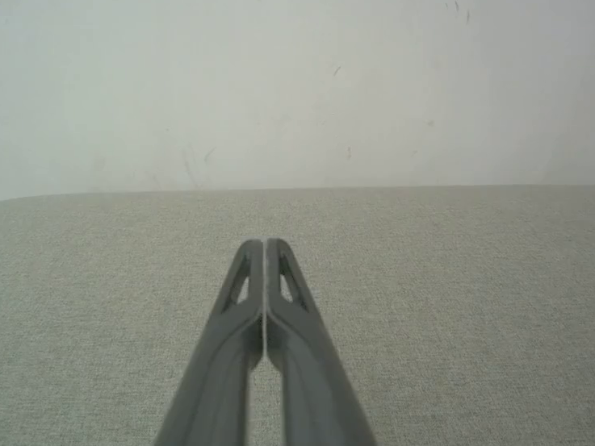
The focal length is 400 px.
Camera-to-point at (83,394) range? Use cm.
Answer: It's about 23.0 cm away.
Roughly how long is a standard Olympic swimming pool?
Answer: An Olympic swimming pool is 50 metres long.
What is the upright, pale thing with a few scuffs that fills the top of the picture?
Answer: It looks like a plain wall.
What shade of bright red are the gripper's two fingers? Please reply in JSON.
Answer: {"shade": null, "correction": "The gripper's two fingers are grey, not bright red."}
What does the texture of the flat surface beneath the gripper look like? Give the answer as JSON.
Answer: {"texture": "fine, speckled and grainy, like woven fabric or carpet"}
